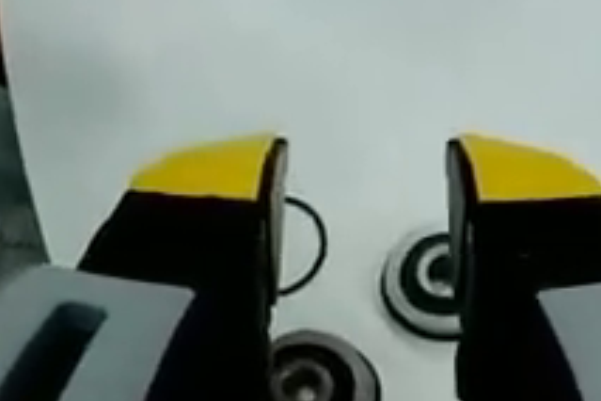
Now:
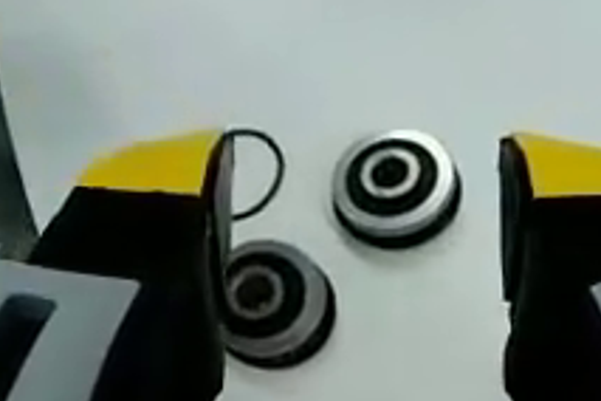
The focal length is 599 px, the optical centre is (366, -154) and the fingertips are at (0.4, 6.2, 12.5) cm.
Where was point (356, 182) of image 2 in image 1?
[411, 276]
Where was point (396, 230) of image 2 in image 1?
[449, 327]
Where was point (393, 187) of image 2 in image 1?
[447, 285]
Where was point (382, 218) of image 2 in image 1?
[436, 316]
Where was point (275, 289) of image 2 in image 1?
[323, 383]
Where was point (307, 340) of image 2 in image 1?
out of view
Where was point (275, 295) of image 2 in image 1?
[323, 389]
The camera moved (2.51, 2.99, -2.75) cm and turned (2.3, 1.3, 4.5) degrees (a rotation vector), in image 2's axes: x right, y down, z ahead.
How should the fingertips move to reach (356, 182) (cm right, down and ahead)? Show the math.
Same point in image 1: (411, 276)
Lens distortion: too large to triangulate
Estimated depth ≈ 17.7 cm
Right of the camera ≈ -0.3 cm
Down from the camera ≈ 11.2 cm
From the fingertips = (right, down, depth) − fingertips = (-0.3, 11.2, 17.7) − (0.4, 6.2, 12.5) = (-0.7, 5.0, 5.2) cm
Is that point where the fingertips would close? no
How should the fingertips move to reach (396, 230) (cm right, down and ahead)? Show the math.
Same point in image 1: (449, 327)
Lens distortion: too large to triangulate
Estimated depth ≈ 16.0 cm
Right of the camera ≈ 0.9 cm
Down from the camera ≈ 12.0 cm
From the fingertips = (right, down, depth) − fingertips = (0.9, 12.0, 16.0) − (0.4, 6.2, 12.5) = (0.5, 5.8, 3.5) cm
Is that point where the fingertips would close? no
